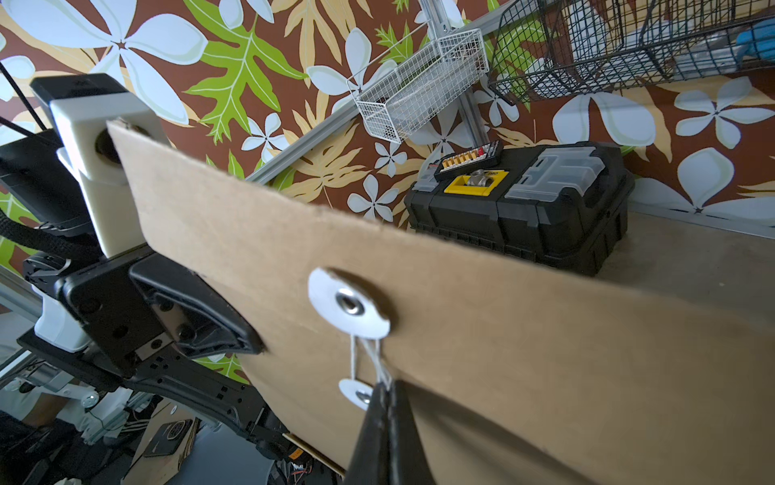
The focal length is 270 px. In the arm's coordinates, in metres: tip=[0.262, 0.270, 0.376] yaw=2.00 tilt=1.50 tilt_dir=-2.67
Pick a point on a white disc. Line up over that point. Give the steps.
White disc: pixel (340, 300)
Spot straight below the gripper: (387, 397)
Offset right in the picture ~ 0.007 m (measured in the arm's xy plane; from this camera angle, the point appears left of the landing spot)
Offset up in the picture ~ 0.005 m
Picture right, in the arm's axes = (cos(yaw), sin(yaw)) = (cos(2.00), sin(2.00)) = (-0.416, 0.909)
Picture up, in the arm's axes = (-sin(yaw), cos(yaw)) = (-0.909, -0.416)
Move = offset right * picture right + offset up * picture up = 0.007 * (-0.416, 0.909) + 0.005 * (-0.909, -0.416) = (-0.007, 0.004) m
Target = tip + move = (0.262, 0.270) + (-0.007, 0.004) = (0.255, 0.274) m
Length of the move = sqrt((-0.007)**2 + 0.004**2) = 0.008 m
Lined up already (within 0.02 m)? 0.008 < 0.02, so yes
